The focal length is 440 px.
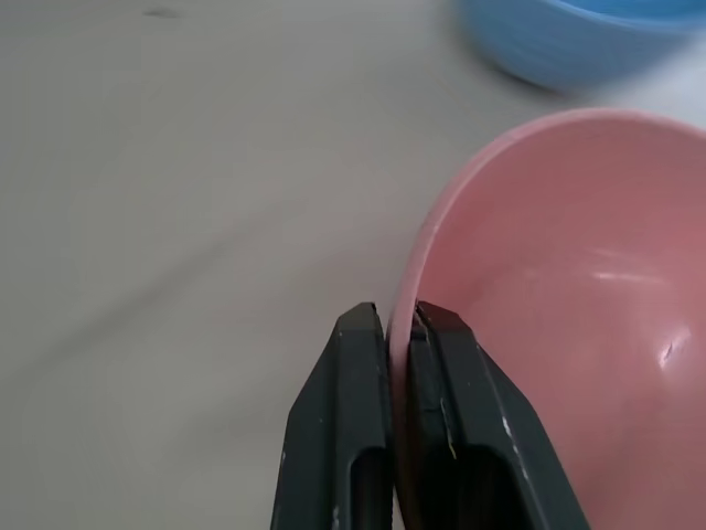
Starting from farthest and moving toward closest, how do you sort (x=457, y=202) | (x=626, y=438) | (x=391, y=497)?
1. (x=626, y=438)
2. (x=457, y=202)
3. (x=391, y=497)

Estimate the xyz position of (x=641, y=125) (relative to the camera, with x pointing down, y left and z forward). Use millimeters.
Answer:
(-33, -69, 101)

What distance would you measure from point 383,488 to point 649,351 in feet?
0.38

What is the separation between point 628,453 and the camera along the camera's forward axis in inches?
4.95

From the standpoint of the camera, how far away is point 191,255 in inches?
6.04

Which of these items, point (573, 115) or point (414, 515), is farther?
point (573, 115)

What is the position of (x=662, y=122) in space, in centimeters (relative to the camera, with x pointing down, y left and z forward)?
(-3.4, -7.5, 10.2)

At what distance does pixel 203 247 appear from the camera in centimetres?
15.5

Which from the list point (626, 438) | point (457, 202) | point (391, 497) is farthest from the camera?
point (626, 438)

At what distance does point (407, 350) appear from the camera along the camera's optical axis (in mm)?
75

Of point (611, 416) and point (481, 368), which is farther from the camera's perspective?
point (611, 416)

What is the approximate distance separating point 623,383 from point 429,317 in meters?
0.09

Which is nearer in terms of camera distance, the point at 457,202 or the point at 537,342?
the point at 457,202

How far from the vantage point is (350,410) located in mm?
61

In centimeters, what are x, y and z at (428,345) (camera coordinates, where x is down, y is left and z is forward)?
(1.4, -1.4, 7.4)

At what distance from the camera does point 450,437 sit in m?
0.06

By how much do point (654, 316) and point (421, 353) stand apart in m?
0.11

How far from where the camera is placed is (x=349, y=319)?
78 millimetres

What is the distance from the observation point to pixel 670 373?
13.2cm

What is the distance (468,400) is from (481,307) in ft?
0.21

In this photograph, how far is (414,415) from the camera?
0.222ft

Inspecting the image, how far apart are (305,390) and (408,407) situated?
0.68 inches
